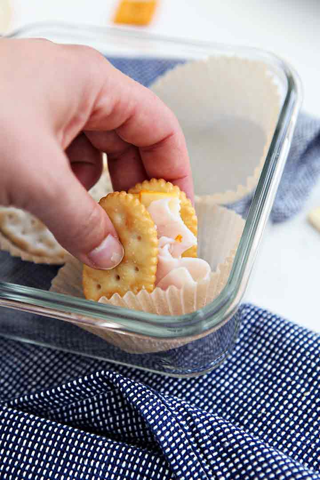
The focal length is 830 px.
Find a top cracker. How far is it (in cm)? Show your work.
Location: (183, 202)
Edges: (151, 178), (196, 255)
Size in pixels = sqrt((196 - 151)**2 + (255 - 178)**2) = 89 px
Physical size ~ 3.7 cm
Depth = focal length * physical size / size in pixels = 830 * 3.7 / 89 = 34.5 cm
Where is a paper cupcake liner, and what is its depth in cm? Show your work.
Location: (173, 298)
Edges: (89, 330), (243, 226)
Size in pixels = sqrt((243 - 89)**2 + (330 - 226)**2) = 186 px
Physical size ~ 7.5 cm
Depth = focal length * physical size / size in pixels = 830 * 7.5 / 186 = 33.5 cm
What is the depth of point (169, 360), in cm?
34.1
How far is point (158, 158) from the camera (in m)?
0.35
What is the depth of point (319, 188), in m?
0.44
